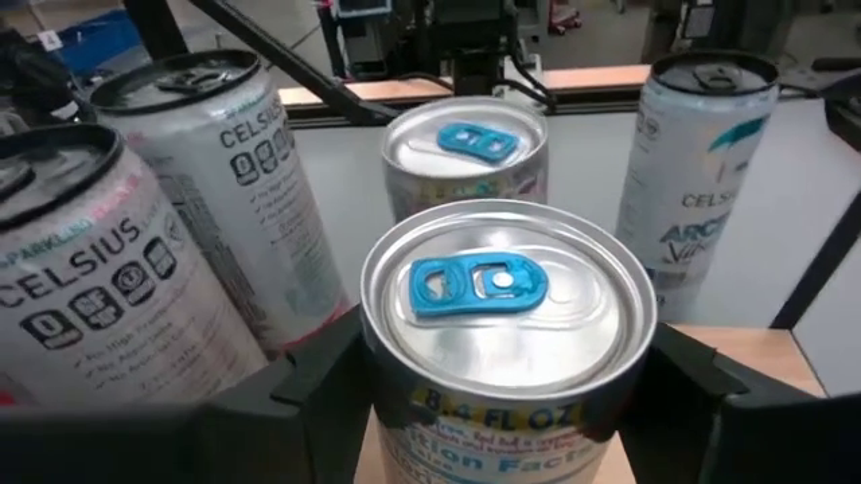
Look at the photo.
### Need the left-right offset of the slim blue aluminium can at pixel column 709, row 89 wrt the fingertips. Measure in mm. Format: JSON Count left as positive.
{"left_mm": -115}

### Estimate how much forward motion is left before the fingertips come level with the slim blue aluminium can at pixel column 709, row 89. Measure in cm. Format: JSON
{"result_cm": 11.1}

